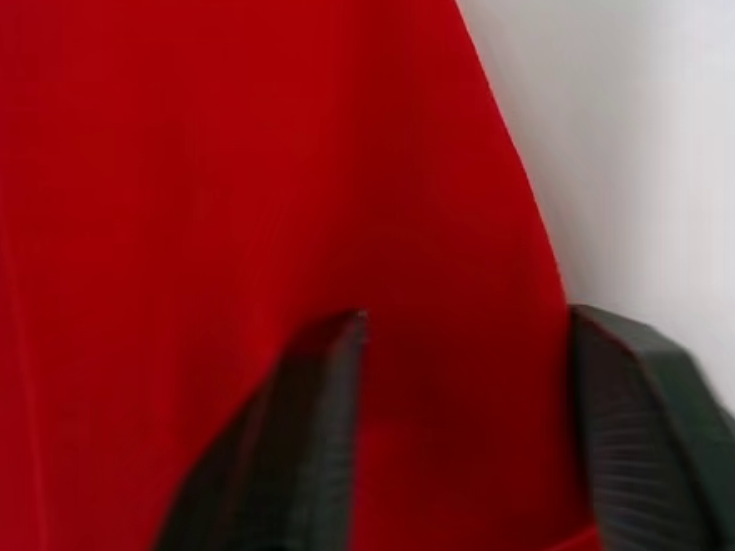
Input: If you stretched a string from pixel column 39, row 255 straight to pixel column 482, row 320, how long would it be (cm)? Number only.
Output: 7.0
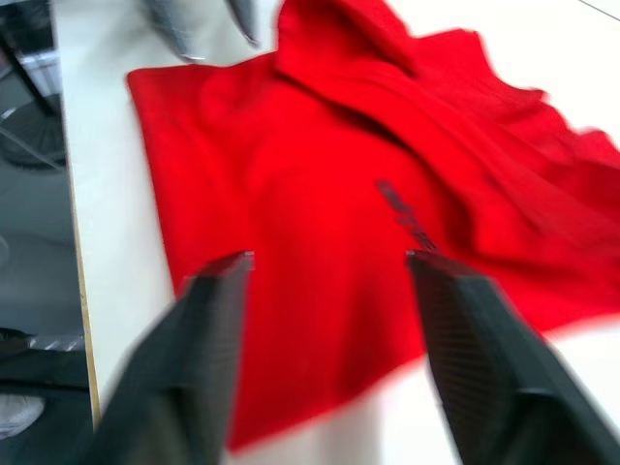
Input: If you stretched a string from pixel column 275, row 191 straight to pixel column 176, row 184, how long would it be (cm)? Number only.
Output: 4.3
